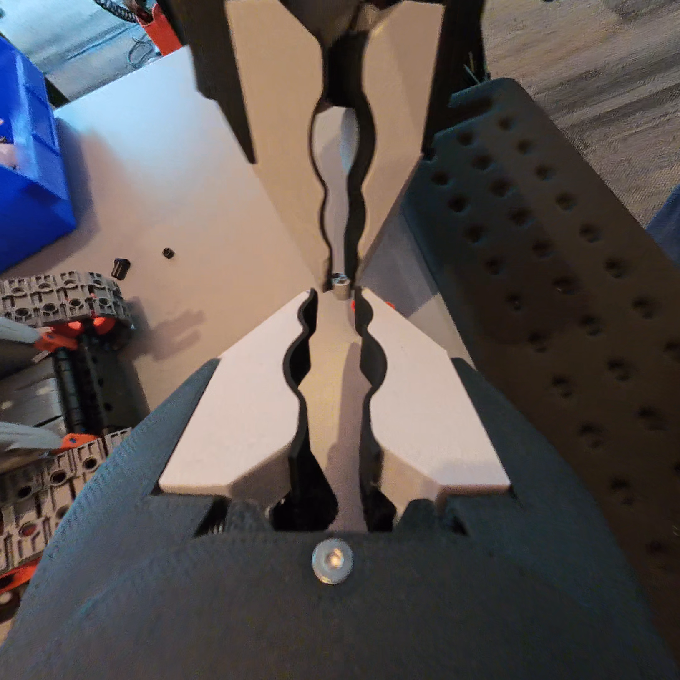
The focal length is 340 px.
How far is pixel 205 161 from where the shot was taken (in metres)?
0.276

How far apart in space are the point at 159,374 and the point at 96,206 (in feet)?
0.604

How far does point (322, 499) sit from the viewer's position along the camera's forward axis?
6.84 inches

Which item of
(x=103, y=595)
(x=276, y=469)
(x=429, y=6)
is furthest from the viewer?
(x=429, y=6)

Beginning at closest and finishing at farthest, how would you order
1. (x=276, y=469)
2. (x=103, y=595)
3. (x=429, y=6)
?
(x=103, y=595) → (x=276, y=469) → (x=429, y=6)

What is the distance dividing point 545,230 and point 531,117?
0.081 meters

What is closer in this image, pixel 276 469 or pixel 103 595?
pixel 103 595

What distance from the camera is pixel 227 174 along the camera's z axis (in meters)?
0.265

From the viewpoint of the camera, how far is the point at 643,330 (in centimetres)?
14.8

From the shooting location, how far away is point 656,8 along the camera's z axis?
1150 millimetres

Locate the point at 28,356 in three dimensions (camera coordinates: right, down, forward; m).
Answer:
(-0.175, 0.009, 0.186)

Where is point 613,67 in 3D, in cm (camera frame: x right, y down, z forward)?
(92.7, -92.8, 111.9)

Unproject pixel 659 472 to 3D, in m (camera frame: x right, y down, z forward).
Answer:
(0.122, 0.050, 0.133)

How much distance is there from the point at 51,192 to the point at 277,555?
31.9cm

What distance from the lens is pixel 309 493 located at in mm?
175

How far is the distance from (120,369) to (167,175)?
0.174m

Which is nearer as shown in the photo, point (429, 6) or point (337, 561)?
point (337, 561)

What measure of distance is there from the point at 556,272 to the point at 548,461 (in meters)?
0.129

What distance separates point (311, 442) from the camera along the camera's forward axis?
186mm

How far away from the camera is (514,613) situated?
4.6 cm

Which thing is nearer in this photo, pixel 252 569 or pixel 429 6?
pixel 252 569

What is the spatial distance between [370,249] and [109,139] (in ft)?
1.100

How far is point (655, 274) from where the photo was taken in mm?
155
